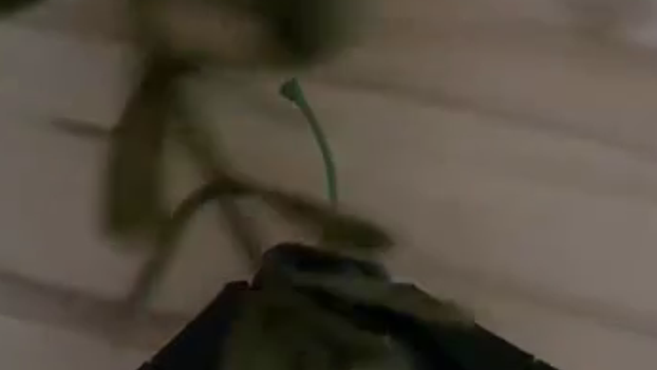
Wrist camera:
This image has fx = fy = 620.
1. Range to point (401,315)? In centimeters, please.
Maybe 9.6 cm.
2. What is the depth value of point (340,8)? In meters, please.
Roughly 0.148 m.
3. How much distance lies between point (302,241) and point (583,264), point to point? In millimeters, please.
About 65 mm, straight-line.
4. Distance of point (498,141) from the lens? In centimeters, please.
Close to 14.9 cm.
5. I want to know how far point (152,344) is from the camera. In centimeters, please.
The depth is 13.7 cm.
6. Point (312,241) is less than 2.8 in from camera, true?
Nope
